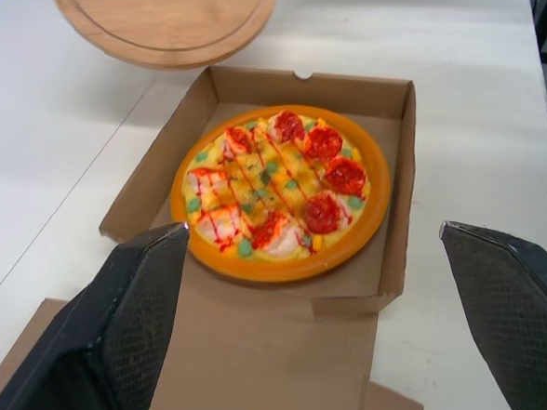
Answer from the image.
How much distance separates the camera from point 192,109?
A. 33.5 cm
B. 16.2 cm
A
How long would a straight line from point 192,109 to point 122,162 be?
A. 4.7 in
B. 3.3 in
B
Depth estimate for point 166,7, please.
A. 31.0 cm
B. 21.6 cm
A
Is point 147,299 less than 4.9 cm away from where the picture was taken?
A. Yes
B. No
B
